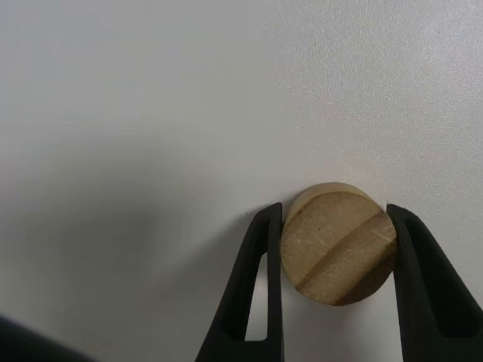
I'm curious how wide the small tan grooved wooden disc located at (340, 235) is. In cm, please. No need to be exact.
Approx. 3 cm
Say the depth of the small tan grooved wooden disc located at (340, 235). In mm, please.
Approx. 108 mm
